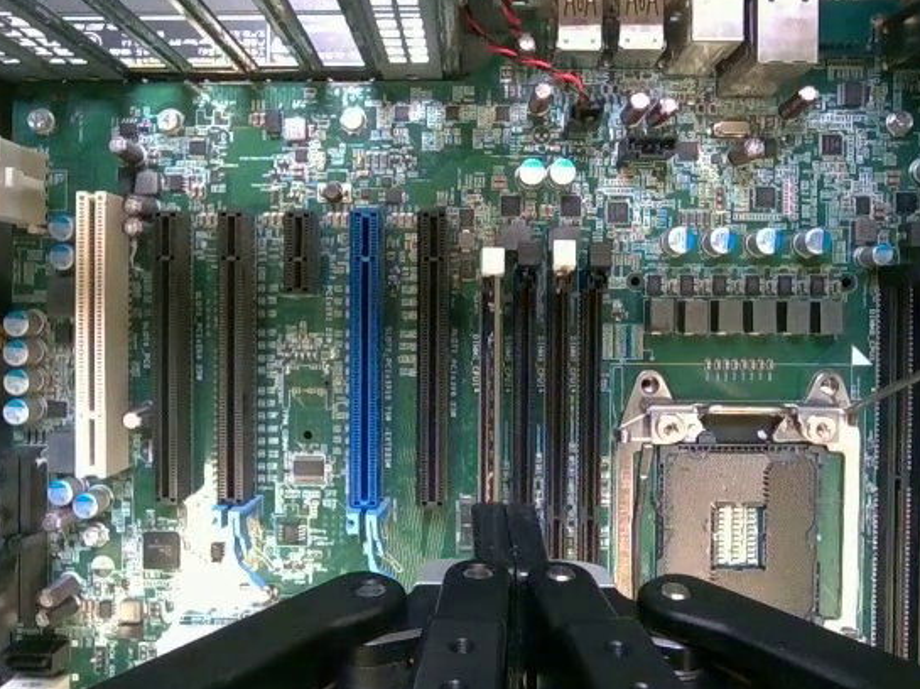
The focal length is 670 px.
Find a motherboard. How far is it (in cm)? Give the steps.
Position in the image: (350, 314)
Opposite edges: (41, 386), (879, 347)
Size in pixels = √((879 − 41)² + (386 − 347)²) = 839 px
Real size ≈ 26.5 cm
Depth = focal length × real size / size in pixels = 670 × 26.5 / 839 = 21.2 cm
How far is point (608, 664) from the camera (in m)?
0.080
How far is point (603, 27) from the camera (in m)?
0.198
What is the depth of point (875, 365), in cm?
20.6
